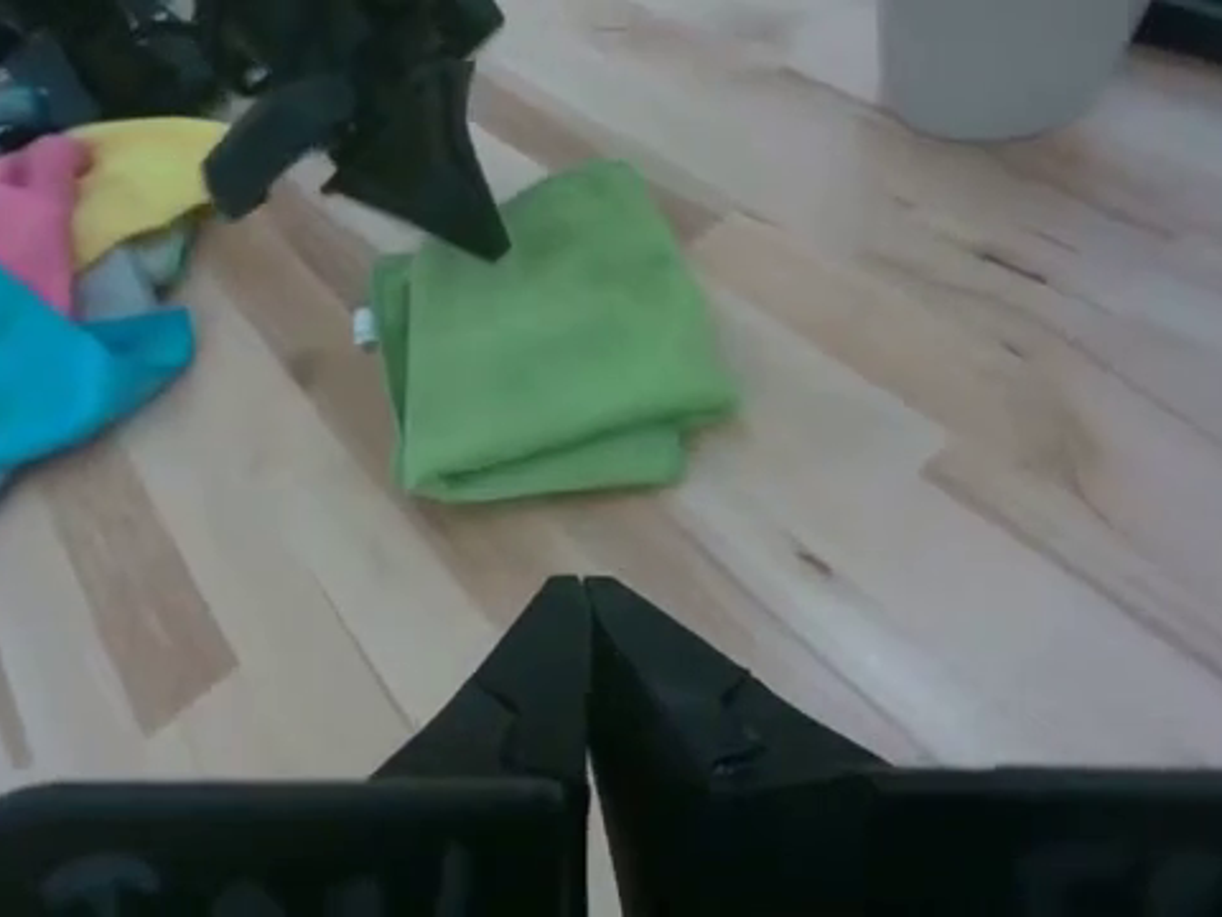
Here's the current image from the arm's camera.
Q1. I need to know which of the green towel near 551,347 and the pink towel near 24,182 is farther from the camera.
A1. The pink towel

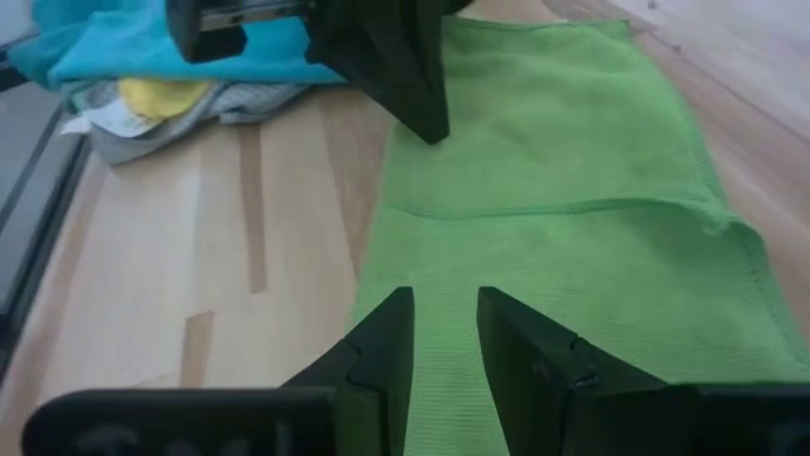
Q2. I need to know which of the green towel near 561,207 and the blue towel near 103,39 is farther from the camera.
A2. The blue towel

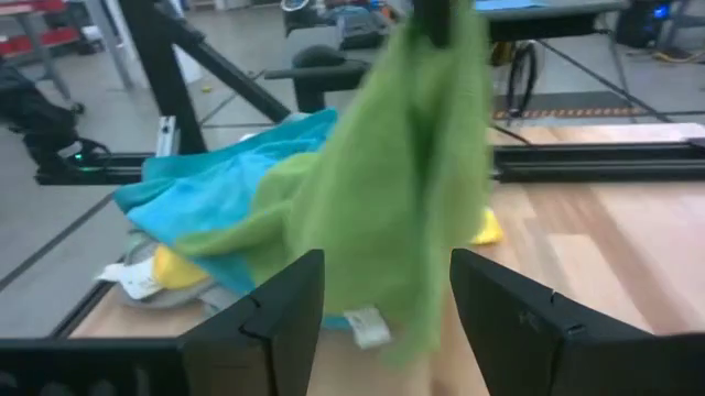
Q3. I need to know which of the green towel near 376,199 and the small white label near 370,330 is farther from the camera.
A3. The small white label

